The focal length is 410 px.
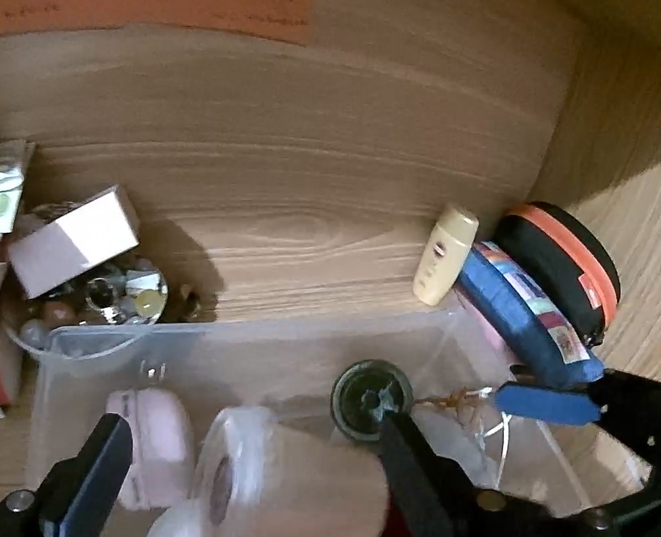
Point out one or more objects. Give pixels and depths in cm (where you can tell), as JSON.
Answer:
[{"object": "clear plastic bin", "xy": [244, 342]}, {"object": "clear plastic jar", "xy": [291, 488]}, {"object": "pink box", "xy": [73, 241], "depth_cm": 18.4}, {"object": "dark green bottle", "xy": [372, 402], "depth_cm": 18.6}, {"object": "pink case", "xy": [151, 454], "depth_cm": 14.7}, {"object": "cream lotion bottle", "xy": [444, 263], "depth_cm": 38.5}]

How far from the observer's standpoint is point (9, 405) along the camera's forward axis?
0.188 m

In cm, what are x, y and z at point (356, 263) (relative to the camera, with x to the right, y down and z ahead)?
(2.6, -0.5, 39.8)

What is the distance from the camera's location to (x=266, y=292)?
1.170ft

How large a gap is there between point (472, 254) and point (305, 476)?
32.1 cm

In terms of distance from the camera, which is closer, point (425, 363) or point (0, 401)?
point (0, 401)

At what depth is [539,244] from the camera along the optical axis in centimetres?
37.2

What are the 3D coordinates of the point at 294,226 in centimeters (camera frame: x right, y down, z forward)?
(-3.0, -3.5, 33.8)

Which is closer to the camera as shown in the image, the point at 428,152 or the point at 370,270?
the point at 428,152

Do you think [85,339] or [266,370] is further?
[266,370]

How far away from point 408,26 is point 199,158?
19.3cm

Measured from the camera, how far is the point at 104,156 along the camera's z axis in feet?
0.759

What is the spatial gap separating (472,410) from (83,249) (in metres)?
0.244

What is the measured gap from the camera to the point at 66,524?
56mm

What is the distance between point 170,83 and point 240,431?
215 mm

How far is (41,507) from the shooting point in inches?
2.23

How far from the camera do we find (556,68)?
14.04 inches

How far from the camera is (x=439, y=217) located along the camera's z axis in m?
0.410
